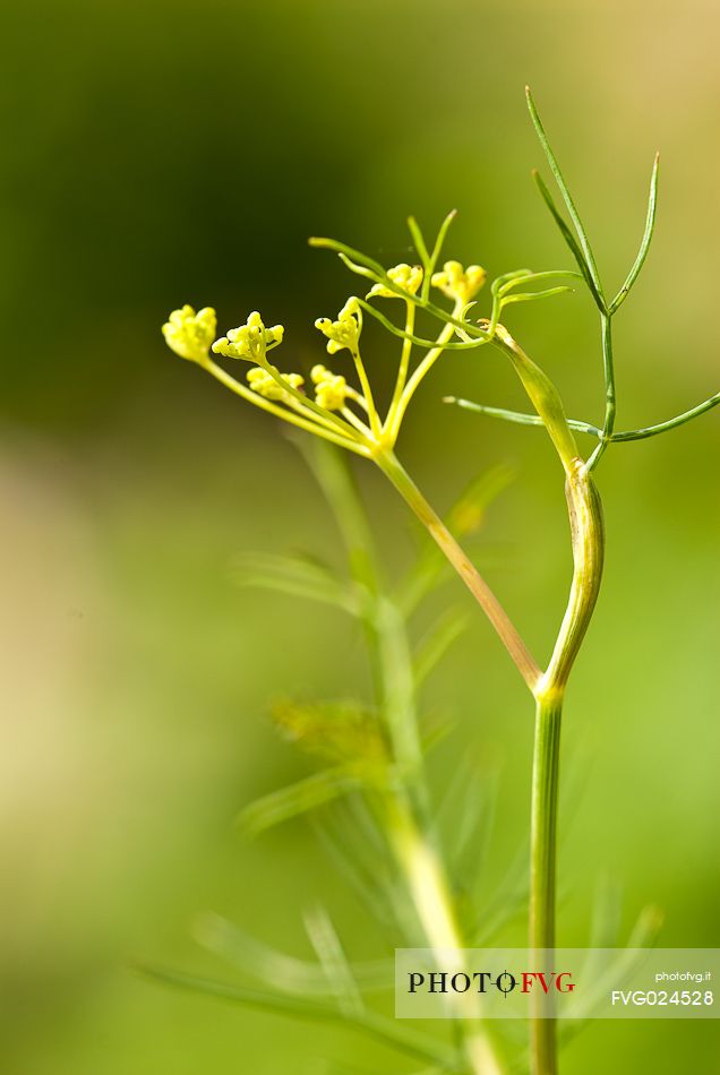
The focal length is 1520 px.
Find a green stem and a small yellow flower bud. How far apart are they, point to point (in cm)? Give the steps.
Green stem: at (463, 567), depth ≈ 11.1 cm
Small yellow flower bud: at (249, 340), depth ≈ 11.4 cm
Offset in the image plane ≈ 2.3 cm
Depth offset = 11.4 − 11.1 = 0.3 cm
Total distance = √(offset in the image plane² + depth offset²) = √(2.3² + 0.3²) = 2.3 cm
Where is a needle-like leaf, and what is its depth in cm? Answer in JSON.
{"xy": [313, 1014], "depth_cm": 15.1}
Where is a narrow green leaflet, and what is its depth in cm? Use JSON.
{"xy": [566, 197], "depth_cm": 10.9}
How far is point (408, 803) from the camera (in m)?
0.161
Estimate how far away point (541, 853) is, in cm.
10.6
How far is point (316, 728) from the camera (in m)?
0.154
